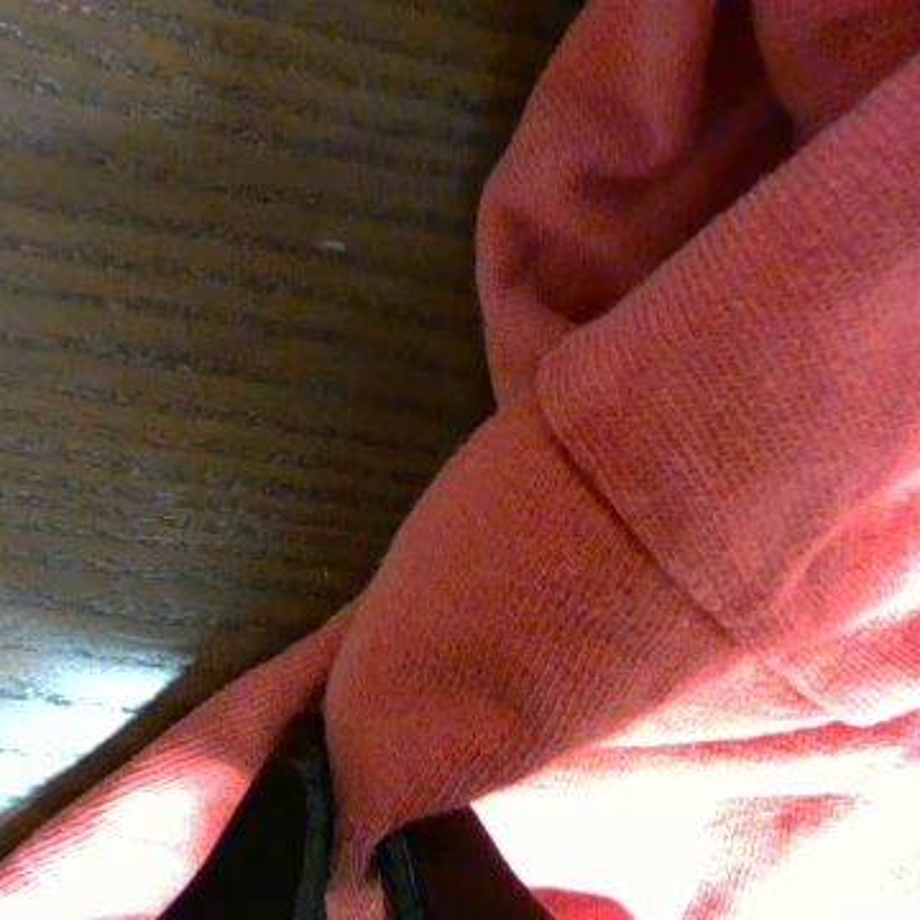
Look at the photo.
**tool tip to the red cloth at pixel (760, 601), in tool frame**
It's 4.3 cm right, 2.2 cm up and 0.1 cm back.

